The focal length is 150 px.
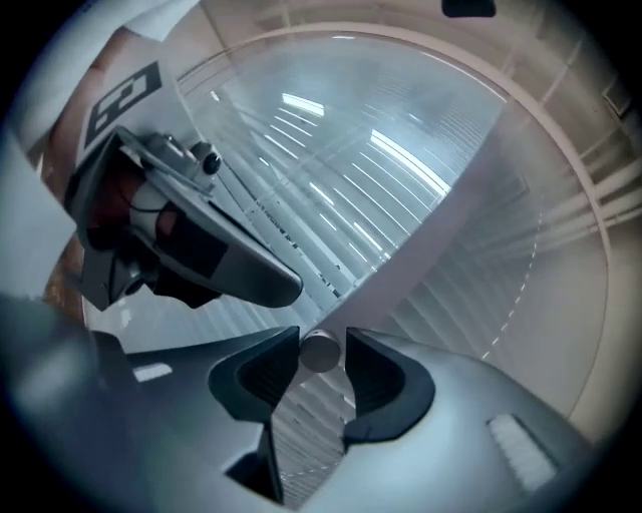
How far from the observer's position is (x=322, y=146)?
0.22 meters

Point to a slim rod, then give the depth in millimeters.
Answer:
[322,354], 109 millimeters

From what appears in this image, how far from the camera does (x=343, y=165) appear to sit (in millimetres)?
205

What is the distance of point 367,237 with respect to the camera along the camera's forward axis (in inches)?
6.87

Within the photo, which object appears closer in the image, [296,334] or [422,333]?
[296,334]

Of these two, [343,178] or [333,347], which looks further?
[343,178]

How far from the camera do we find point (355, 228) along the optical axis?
0.18m

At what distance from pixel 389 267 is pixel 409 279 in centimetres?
2.3

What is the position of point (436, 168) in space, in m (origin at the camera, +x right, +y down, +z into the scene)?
(0.177, -0.130, 0.182)

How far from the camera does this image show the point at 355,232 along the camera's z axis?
0.18 meters

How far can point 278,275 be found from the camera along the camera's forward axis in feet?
0.29

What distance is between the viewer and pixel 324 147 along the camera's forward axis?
21.9cm

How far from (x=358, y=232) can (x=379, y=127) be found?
8.50 inches

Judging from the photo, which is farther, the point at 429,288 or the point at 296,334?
the point at 429,288

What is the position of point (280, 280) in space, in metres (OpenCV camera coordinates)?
(-0.026, 0.017, 0.091)

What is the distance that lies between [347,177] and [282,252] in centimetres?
13.7

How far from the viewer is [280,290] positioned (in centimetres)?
9.2

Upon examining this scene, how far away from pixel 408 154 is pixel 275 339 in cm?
28.8
